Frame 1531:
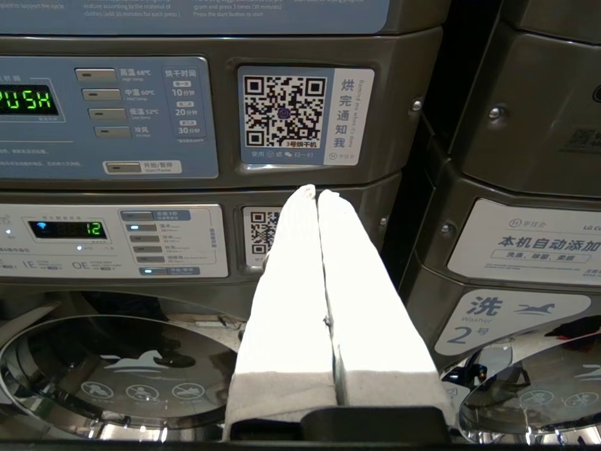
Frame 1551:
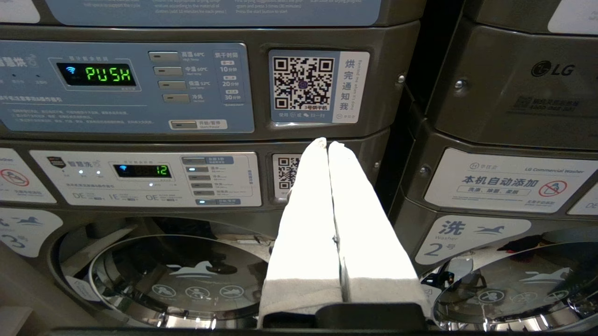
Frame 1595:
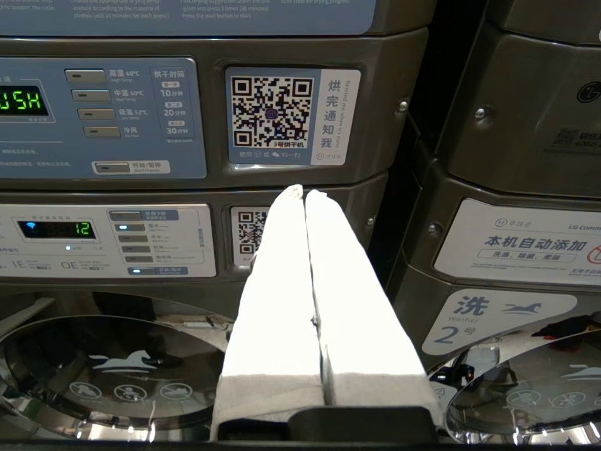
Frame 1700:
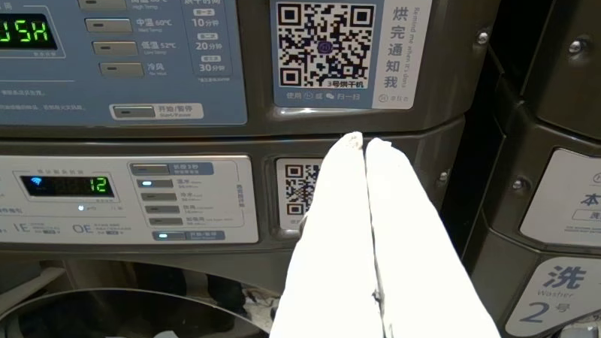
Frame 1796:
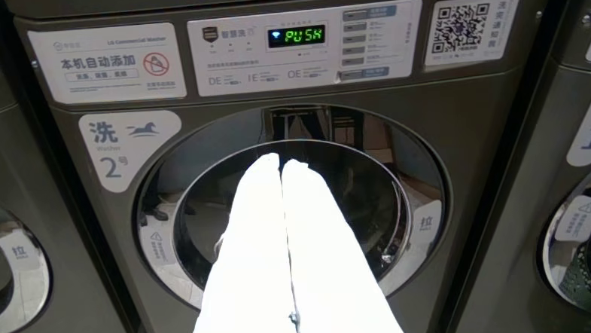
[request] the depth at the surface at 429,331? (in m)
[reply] 1.152m
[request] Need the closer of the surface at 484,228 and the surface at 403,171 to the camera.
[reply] the surface at 403,171
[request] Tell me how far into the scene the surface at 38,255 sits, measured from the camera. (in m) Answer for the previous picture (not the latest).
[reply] 0.474m
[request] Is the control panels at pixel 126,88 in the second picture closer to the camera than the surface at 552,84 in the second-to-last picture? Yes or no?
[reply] yes
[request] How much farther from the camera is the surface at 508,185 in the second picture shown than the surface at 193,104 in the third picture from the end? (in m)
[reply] 0.120m
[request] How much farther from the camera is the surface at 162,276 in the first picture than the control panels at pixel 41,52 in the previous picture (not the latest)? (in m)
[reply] 0.111m
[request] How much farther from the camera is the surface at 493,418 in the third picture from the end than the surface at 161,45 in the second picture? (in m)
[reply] 0.488m
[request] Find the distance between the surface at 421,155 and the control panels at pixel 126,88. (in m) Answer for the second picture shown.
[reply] 0.372m
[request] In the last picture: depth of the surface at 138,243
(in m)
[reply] 0.861m
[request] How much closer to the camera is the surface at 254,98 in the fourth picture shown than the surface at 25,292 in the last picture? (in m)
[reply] 0.574m
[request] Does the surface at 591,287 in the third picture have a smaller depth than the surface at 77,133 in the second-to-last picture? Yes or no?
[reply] no
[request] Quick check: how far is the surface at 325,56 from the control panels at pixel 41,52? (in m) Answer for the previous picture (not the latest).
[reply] 0.182m
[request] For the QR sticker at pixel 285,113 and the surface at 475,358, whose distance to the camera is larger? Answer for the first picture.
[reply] the surface at 475,358
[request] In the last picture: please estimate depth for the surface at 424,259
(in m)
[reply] 0.961m
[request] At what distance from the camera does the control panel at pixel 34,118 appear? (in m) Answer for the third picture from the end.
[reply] 0.300m
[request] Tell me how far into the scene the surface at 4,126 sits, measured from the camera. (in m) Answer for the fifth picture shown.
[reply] 0.698m
